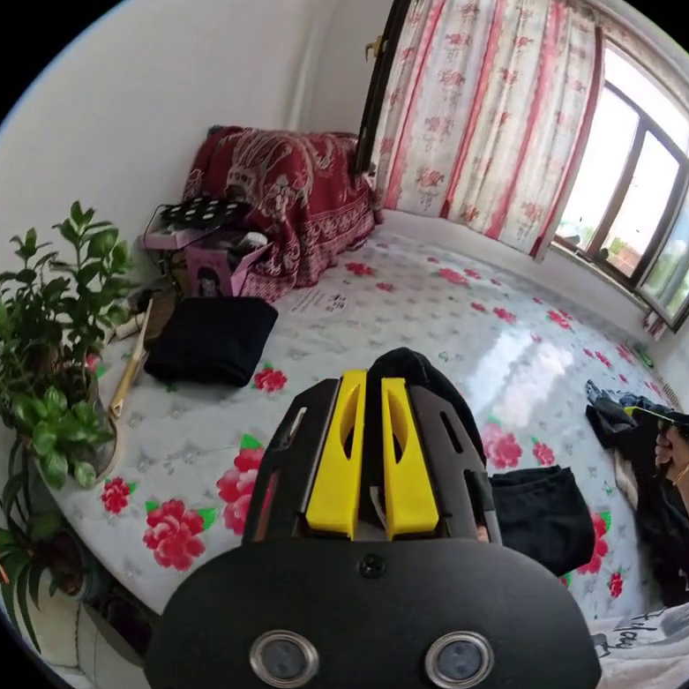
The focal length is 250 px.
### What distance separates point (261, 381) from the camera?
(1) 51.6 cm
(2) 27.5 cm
1

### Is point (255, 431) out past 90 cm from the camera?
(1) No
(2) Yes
1

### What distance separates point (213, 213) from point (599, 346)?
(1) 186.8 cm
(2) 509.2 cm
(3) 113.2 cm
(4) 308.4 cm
1

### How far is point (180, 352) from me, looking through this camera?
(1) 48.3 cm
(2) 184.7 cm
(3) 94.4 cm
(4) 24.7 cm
1

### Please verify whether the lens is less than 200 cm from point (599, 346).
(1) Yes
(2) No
1

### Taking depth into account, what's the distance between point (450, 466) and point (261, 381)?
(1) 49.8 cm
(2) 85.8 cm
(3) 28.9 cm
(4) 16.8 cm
1

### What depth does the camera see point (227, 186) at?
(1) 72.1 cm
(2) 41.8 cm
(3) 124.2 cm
1

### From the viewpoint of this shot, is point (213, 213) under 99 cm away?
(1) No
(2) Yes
2

